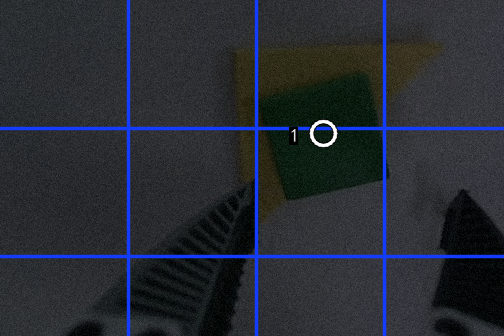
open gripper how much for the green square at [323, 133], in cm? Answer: 3.8
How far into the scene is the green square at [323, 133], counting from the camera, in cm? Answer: 13.8
